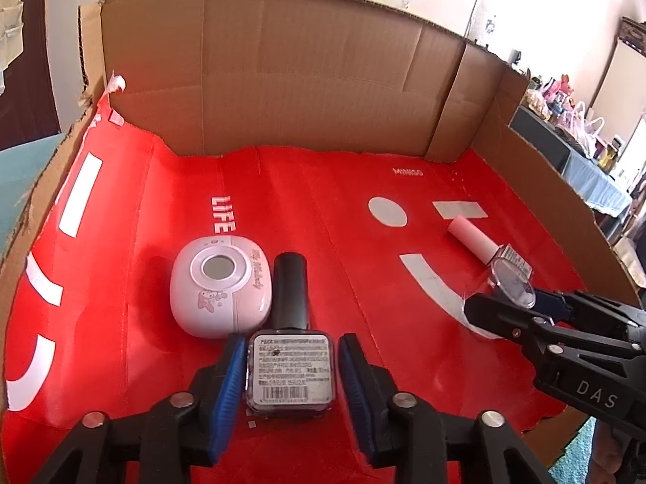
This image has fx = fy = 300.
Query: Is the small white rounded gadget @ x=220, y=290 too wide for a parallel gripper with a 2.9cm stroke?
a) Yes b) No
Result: a
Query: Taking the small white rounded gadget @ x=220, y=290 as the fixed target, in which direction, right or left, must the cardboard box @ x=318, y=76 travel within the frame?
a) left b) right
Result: a
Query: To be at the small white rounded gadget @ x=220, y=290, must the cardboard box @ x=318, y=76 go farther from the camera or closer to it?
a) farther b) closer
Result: b
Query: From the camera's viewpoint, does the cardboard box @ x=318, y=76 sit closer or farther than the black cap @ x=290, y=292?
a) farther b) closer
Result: a
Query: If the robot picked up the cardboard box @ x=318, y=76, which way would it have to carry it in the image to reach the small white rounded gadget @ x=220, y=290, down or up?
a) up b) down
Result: b
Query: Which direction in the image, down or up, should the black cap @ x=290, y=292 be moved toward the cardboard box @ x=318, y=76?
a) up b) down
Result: a
